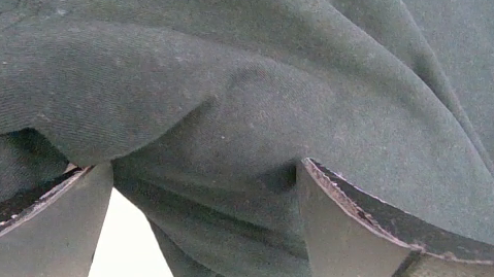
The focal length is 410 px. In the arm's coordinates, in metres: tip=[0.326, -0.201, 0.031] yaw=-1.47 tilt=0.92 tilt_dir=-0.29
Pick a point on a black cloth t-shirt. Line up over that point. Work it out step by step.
Black cloth t-shirt: at (194, 32)
Spot straight below the gripper: (200, 165)
Error right in the picture: about -0.006 m
Error up in the picture: about 0.047 m
Picture right, in the arm's axes = (cos(yaw), sin(yaw)) = (cos(-1.47), sin(-1.47)) = (0.101, -0.995)
Picture up, in the arm's axes = (-sin(yaw), cos(yaw)) = (0.995, 0.101)
Move = error right * picture right + error up * picture up = -0.006 * (0.101, -0.995) + 0.047 * (0.995, 0.101) = (0.046, 0.011) m
Target = tip + move = (0.326, -0.201) + (0.046, 0.011) = (0.372, -0.190) m
Length of the move = sqrt(0.046^2 + 0.011^2) = 0.047 m
Lined up before moving (within 0.02 m)? 0.047 >= 0.02, so no
